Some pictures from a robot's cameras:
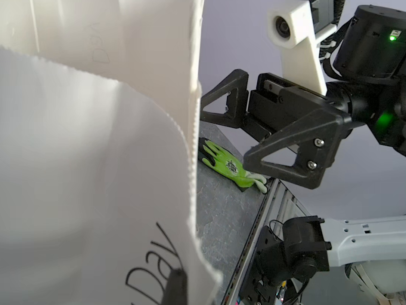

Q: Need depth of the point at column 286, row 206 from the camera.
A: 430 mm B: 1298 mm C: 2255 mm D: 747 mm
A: D: 747 mm
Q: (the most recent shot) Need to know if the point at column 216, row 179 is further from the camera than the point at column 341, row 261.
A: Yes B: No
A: A: Yes
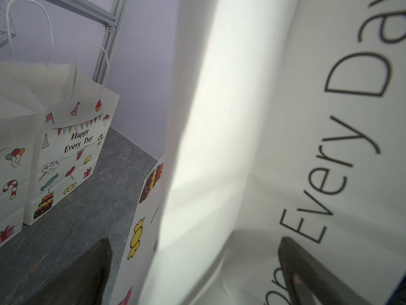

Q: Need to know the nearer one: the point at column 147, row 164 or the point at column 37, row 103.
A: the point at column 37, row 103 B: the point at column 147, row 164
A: A: the point at column 37, row 103
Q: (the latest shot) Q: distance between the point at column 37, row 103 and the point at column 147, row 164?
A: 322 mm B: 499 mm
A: B: 499 mm
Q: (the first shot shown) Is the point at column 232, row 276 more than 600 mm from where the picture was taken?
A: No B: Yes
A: A: No
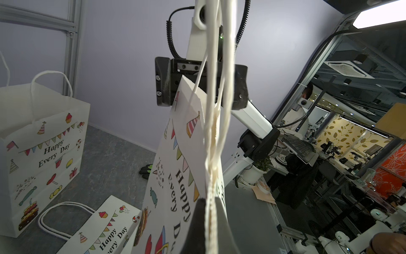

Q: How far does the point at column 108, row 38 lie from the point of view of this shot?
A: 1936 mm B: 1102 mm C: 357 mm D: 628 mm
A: D: 628 mm
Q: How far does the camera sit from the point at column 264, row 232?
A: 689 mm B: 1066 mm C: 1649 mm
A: A: 689 mm
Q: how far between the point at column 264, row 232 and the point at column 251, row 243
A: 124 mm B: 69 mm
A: A: 124 mm
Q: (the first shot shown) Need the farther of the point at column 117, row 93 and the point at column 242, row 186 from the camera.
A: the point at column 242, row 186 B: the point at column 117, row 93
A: A: the point at column 242, row 186
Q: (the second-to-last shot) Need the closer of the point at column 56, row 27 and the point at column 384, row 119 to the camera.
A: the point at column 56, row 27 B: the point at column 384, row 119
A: B: the point at column 384, row 119
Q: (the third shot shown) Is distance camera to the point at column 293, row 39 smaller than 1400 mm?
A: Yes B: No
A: A: Yes
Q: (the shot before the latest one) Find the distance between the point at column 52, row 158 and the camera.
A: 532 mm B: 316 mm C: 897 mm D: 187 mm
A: B: 316 mm
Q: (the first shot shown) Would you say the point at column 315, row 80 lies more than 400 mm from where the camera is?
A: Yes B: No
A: B: No
